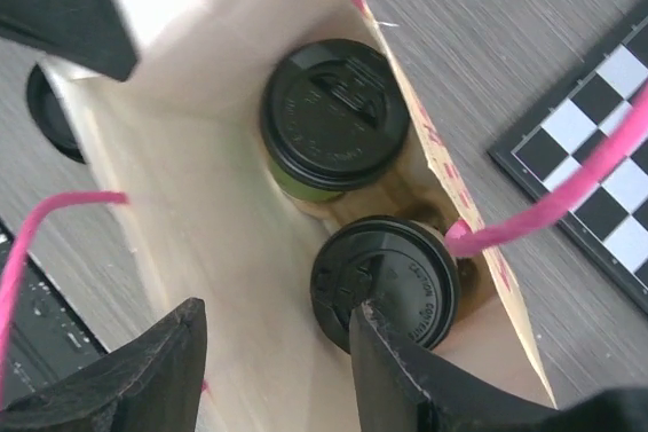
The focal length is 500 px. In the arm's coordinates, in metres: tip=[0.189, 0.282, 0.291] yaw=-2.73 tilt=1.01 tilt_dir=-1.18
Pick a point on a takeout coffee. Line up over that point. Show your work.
Takeout coffee: pixel (334, 118)
Where the gripper would land: (275, 318)
Error right in the picture ≈ 0.032 m
Error up in the picture ≈ 0.106 m
Picture right, in the arm's axes = (cos(yaw), sin(yaw)) = (cos(-2.73), sin(-2.73)) = (-0.916, -0.400)
Picture up, in the arm's axes = (-sin(yaw), cos(yaw)) = (0.400, -0.916)
Move = error right · picture right + error up · picture up = 0.032 · (-0.916, -0.400) + 0.106 · (0.400, -0.916) = (0.013, -0.110) m
Goal = tip + move = (0.189, 0.282) + (0.013, -0.110) = (0.202, 0.172) m
Length of the move = √(0.013² + (-0.110)²) = 0.111 m
Lined up already (within 0.02 m)? 0.111 ≥ 0.02, so no
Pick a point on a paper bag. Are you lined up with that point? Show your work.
Paper bag: pixel (227, 40)
Where the gripper would land: (275, 318)
Error right in the picture ≈ -0.021 m
Error up in the picture ≈ 0.122 m
Picture right, in the arm's axes = (cos(yaw), sin(yaw)) = (cos(-2.73), sin(-2.73)) = (-0.916, -0.400)
Picture up, in the arm's axes = (-sin(yaw), cos(yaw)) = (0.400, -0.916)
Move = error right · picture right + error up · picture up = -0.021 · (-0.916, -0.400) + 0.122 · (0.400, -0.916) = (0.068, -0.103) m
Goal = tip + move = (0.189, 0.282) + (0.068, -0.103) = (0.257, 0.179) m
Length of the move = √(0.068² + (-0.103)²) = 0.123 m
Lined up (within 0.02 m)? 0.123 ≥ 0.02, so no
